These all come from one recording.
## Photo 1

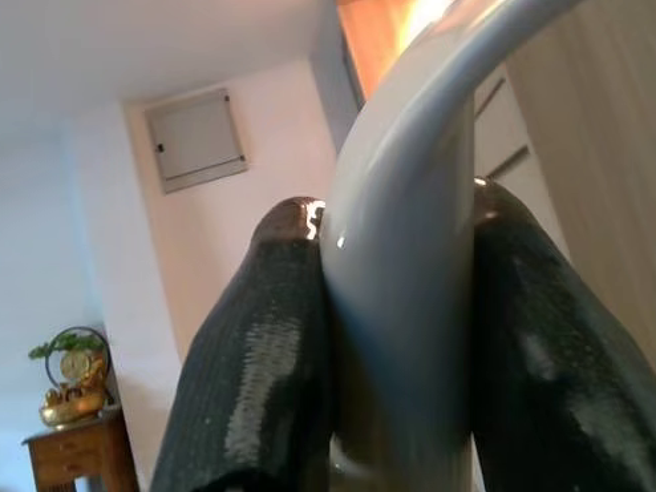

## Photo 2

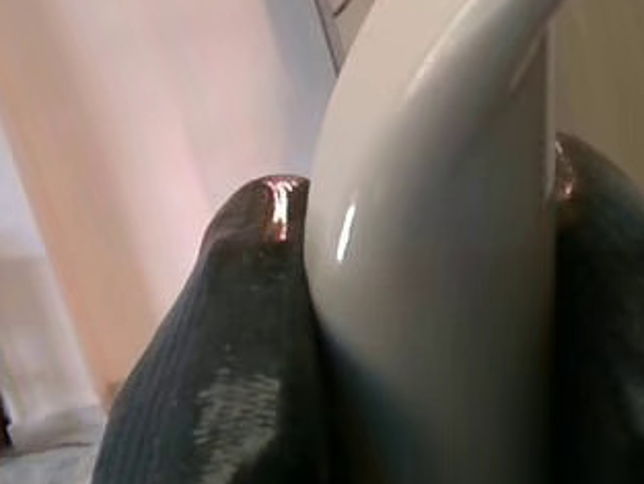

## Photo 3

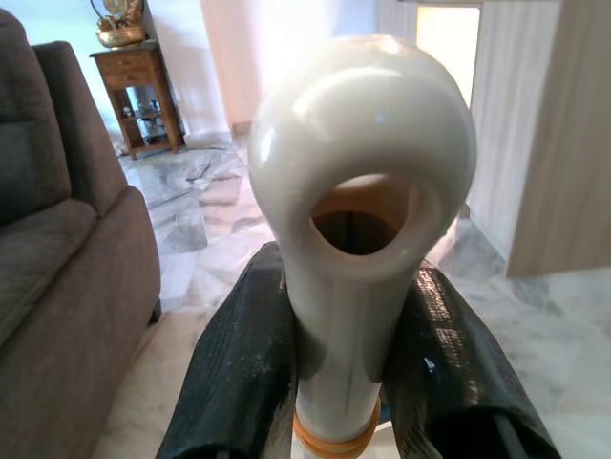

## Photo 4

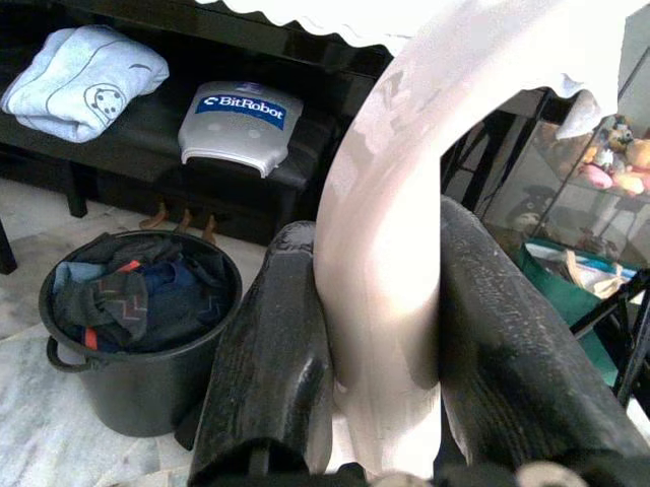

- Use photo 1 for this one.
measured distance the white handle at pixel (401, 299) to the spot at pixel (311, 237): 1.5 centimeters
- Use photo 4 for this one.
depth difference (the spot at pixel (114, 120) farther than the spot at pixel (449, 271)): 58.3 centimeters
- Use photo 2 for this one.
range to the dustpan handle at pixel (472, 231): 6.2 centimeters
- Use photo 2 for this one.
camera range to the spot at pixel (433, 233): 6.2 centimeters
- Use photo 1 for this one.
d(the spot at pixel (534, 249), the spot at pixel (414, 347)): 1.9 centimeters
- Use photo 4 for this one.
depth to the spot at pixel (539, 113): 59.3 centimeters
